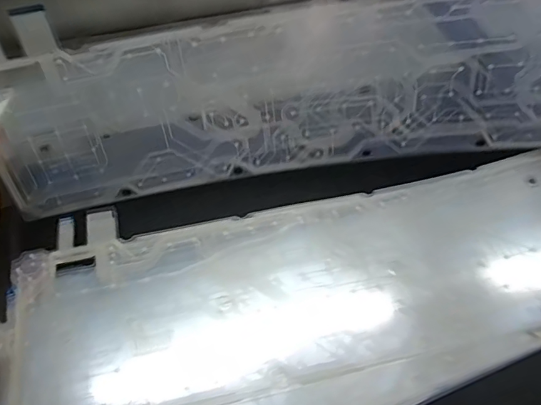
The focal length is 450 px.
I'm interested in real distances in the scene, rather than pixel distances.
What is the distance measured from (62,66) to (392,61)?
22.1 cm

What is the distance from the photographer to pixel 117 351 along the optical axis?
300 millimetres

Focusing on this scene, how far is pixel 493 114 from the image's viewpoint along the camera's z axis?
1.109ft

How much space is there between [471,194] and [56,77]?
0.316 meters

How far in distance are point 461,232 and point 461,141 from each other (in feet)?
0.229

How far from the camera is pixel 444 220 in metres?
0.355

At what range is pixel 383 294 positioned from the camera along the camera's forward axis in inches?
12.95

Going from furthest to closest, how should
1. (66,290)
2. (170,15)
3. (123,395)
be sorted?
1. (170,15)
2. (66,290)
3. (123,395)

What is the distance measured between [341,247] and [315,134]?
87 millimetres

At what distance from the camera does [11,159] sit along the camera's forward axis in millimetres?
307

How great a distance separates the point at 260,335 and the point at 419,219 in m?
0.150

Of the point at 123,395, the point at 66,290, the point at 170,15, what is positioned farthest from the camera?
the point at 170,15

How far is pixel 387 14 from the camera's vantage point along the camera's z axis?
296 mm

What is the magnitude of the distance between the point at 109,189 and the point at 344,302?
7.60 inches

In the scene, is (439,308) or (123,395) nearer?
(123,395)

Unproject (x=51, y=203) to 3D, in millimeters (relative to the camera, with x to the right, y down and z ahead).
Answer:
(-167, 0, 334)

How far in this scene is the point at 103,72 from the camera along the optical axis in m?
0.287

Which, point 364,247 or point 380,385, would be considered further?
point 364,247

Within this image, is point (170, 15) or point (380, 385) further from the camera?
point (170, 15)

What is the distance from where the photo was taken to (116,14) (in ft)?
1.381

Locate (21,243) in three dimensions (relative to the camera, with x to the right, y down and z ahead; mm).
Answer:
(-196, 32, 348)

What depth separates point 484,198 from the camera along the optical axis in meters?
0.362

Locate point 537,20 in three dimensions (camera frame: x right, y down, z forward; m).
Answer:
(0.172, -0.119, 0.295)
